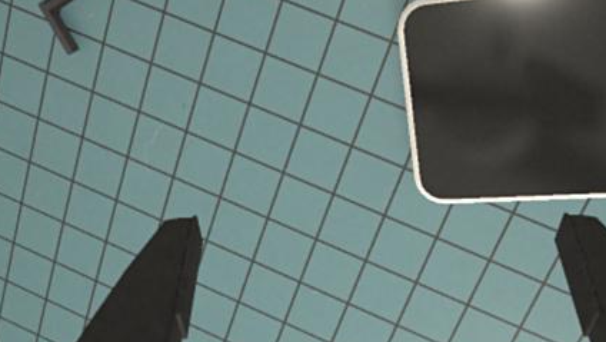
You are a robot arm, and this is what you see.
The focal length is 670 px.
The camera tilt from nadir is 26°.
